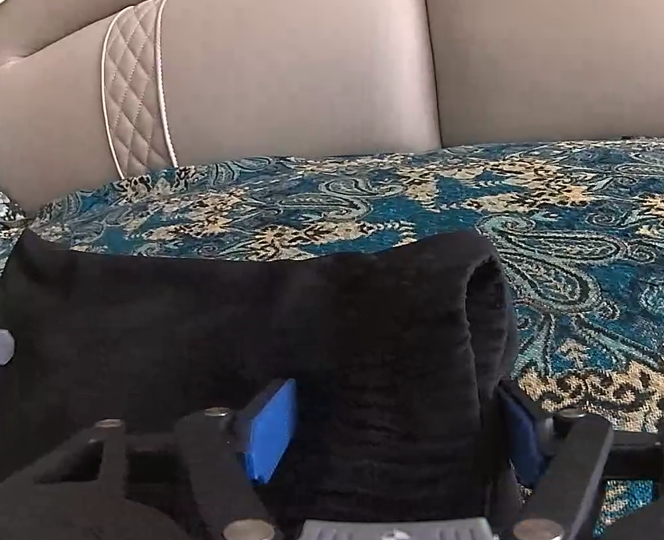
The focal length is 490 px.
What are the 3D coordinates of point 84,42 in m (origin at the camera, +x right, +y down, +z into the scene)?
(-0.321, -0.281, 0.522)

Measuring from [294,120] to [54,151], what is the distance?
0.333m

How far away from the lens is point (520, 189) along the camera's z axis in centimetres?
28.4

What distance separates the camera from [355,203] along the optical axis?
316mm

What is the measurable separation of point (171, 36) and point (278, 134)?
170 mm

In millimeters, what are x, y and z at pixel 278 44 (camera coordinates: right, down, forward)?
(-59, -226, 464)

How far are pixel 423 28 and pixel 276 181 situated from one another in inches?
8.52

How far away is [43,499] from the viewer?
0.195 feet

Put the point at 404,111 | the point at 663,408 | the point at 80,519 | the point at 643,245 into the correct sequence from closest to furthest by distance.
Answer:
the point at 80,519, the point at 663,408, the point at 643,245, the point at 404,111

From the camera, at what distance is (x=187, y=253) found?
304 mm

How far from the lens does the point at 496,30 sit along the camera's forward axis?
419 millimetres

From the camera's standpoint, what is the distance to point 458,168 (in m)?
0.339

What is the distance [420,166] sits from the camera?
0.367 metres

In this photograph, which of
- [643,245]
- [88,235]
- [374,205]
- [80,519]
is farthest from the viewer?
[88,235]

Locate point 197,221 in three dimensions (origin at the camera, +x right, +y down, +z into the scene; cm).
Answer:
(-9.9, -3.5, 35.4)

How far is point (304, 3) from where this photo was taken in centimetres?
45.3

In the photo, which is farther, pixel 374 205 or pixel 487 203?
pixel 374 205

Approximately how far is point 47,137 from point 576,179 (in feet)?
1.994

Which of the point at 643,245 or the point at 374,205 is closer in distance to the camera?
the point at 643,245

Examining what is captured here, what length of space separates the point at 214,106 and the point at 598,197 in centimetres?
38.7

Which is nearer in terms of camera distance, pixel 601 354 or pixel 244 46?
pixel 601 354

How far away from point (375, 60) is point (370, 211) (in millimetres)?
229

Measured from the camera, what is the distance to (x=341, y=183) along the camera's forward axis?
364 mm
